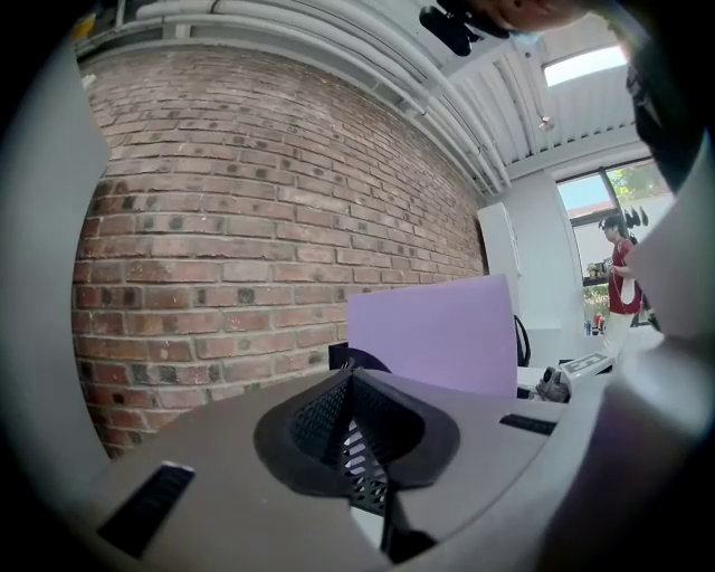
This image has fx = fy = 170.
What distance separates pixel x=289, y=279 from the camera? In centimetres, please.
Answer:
42.6 cm.
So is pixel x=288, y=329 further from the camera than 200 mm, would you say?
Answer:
Yes.
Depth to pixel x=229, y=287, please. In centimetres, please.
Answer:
34.0 cm.
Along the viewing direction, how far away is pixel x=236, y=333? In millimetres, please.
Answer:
336 mm.
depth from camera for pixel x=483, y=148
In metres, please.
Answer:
1.298 m.
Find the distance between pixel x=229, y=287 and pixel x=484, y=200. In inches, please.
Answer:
136.2 in.
